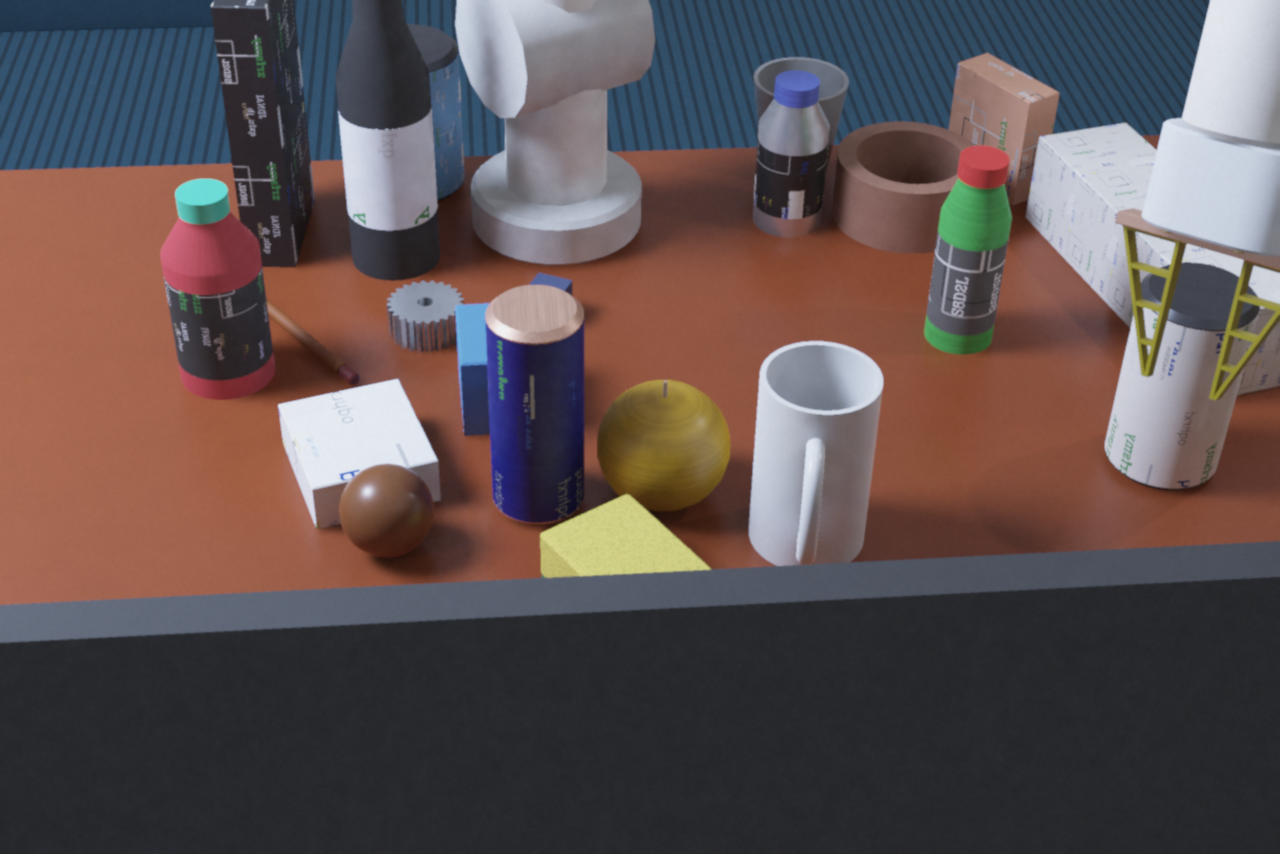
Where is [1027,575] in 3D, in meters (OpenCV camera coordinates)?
(0.147, 0.056, 0.696)

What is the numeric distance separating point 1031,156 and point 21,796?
0.864 m

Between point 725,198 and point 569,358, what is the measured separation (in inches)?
15.37

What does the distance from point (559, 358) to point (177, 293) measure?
263 mm

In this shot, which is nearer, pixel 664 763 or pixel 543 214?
pixel 664 763

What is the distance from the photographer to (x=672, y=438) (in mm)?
1010

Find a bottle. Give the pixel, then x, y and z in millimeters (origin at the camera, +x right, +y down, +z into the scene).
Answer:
(216, 296), at (-251, -77, 1085)

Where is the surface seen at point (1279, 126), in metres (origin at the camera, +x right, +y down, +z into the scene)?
(0.268, -0.126, 0.768)

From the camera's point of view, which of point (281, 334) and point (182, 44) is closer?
point (281, 334)

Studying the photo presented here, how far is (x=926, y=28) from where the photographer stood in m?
3.579

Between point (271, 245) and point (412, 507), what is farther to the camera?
point (271, 245)

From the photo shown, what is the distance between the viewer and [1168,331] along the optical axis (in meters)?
1.013

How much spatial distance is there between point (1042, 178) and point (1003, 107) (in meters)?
0.061

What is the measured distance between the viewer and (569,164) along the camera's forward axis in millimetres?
1234

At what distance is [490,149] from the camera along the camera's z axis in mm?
3175

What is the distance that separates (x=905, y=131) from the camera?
1.318 meters

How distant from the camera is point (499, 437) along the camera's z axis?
1012 millimetres

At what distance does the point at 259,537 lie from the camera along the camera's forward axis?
1.032m
